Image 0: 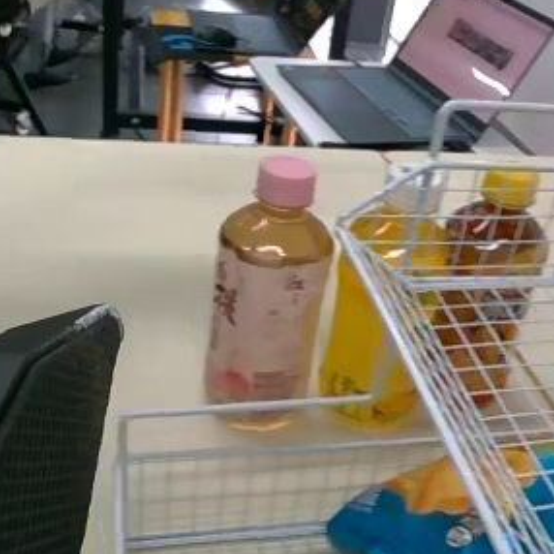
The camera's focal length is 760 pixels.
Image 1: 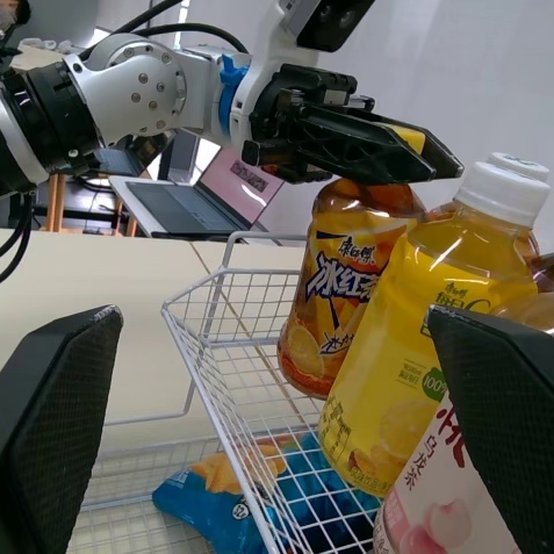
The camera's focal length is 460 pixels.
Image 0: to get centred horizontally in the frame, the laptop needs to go left.
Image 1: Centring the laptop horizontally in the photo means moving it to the right.
